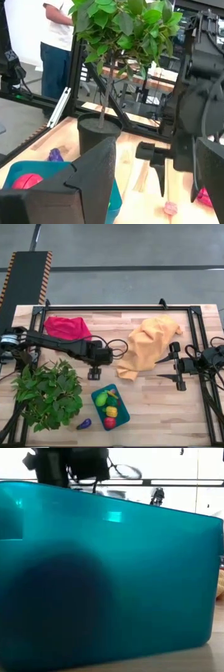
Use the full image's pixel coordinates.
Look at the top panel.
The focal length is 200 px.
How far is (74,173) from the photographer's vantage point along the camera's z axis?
69mm

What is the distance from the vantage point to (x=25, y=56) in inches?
162.77

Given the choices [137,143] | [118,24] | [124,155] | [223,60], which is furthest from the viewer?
[137,143]

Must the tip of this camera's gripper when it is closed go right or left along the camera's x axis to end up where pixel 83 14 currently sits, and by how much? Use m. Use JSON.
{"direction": "left", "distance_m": 0.076}

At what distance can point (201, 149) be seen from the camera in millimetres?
95

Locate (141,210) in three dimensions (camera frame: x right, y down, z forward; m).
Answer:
(0.062, 0.205, 0.416)

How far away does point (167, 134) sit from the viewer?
2.326ft

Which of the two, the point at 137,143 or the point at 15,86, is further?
the point at 15,86

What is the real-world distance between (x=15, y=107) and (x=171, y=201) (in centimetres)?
263.6

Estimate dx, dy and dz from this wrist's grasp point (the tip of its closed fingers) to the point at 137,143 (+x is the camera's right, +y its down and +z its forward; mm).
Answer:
(59, 86, 567)

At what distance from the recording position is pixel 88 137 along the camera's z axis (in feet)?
1.662

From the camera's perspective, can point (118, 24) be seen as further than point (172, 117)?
No

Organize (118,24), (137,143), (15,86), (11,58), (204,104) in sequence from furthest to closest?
1. (15,86)
2. (11,58)
3. (137,143)
4. (118,24)
5. (204,104)

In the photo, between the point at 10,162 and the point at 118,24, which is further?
the point at 10,162

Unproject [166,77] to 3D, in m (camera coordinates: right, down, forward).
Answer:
(0.502, -0.311, 1.815)

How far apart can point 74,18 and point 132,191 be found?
0.385 m

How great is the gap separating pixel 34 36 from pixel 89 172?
4.310 metres

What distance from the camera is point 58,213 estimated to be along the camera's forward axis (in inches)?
1.87

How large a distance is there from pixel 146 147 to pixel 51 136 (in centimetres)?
35.0

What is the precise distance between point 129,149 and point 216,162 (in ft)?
1.836

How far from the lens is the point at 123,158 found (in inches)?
22.72

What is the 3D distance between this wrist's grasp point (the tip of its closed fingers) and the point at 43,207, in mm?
76

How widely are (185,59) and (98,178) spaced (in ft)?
0.992

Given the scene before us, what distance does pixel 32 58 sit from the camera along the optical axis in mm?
4134

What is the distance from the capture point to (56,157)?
1.622 feet

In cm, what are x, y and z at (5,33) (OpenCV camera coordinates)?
(-34.2, -25.6, 71.2)

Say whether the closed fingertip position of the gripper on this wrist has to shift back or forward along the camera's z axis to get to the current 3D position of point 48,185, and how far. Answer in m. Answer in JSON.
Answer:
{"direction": "back", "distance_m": 0.044}
